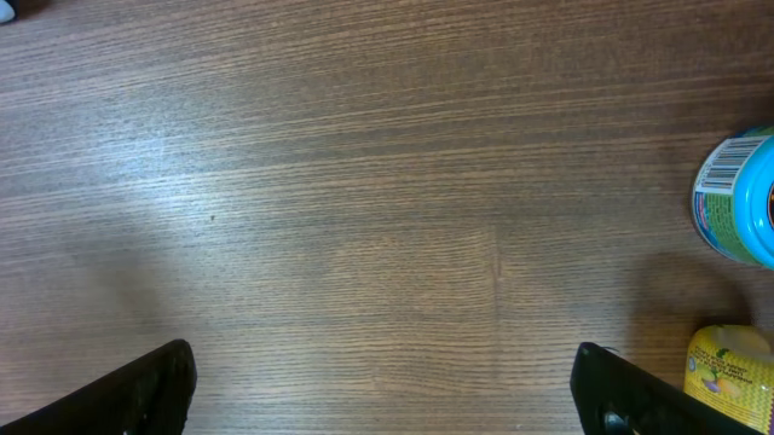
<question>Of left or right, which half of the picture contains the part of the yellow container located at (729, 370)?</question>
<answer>Right</answer>
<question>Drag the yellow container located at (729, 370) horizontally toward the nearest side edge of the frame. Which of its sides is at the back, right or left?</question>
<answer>Left</answer>
